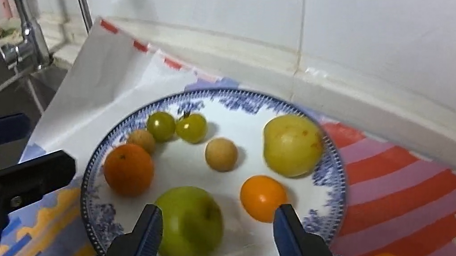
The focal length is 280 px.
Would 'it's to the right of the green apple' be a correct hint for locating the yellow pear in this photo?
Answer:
Yes.
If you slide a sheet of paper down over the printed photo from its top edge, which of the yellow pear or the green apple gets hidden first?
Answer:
The yellow pear.
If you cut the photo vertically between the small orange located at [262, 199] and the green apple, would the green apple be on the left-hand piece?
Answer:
Yes.
